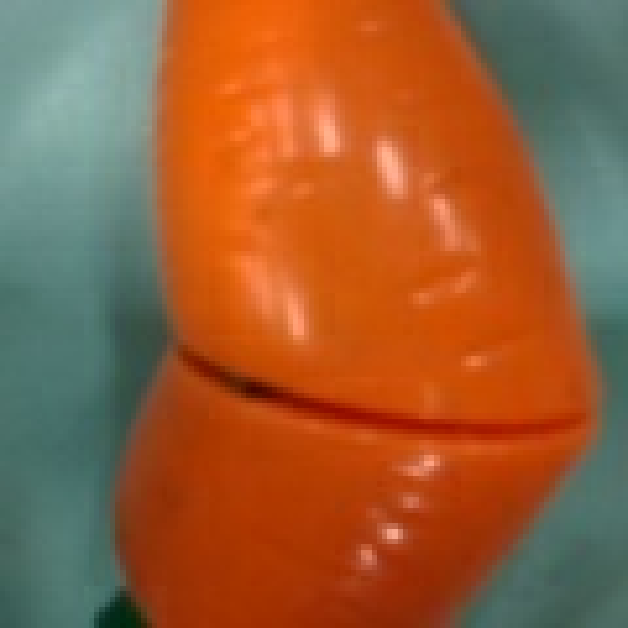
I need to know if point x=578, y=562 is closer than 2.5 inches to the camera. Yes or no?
no
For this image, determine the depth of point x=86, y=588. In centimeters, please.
That's 8.8 centimeters.
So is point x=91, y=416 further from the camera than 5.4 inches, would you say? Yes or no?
no
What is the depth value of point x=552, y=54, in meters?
Looks like 0.089 meters.
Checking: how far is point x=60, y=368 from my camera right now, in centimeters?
8.6 centimeters, roughly.
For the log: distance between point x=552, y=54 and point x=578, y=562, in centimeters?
I'd say 5.8 centimeters.
